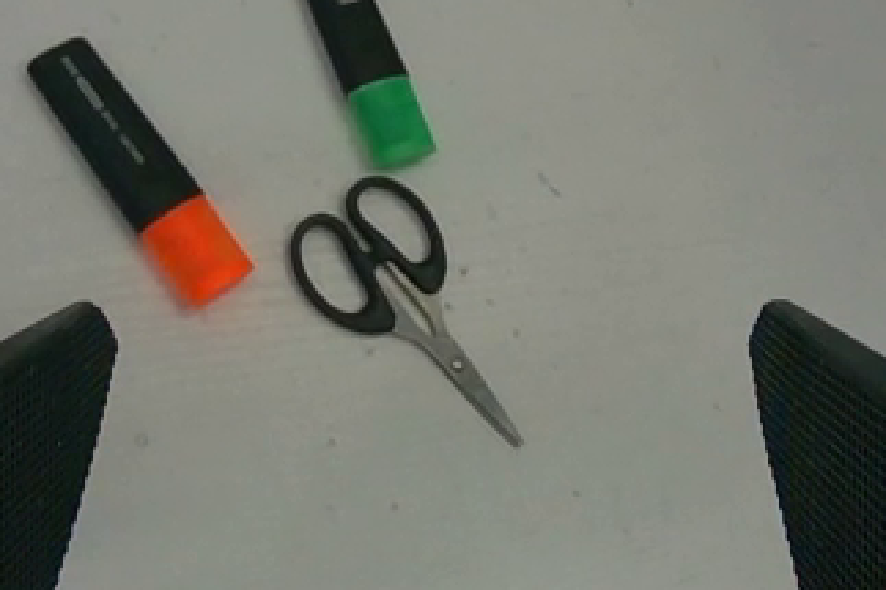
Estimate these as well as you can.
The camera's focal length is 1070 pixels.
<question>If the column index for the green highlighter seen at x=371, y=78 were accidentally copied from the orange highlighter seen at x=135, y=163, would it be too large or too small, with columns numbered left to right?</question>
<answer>too small</answer>
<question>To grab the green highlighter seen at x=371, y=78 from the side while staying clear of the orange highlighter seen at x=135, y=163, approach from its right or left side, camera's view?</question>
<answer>right</answer>
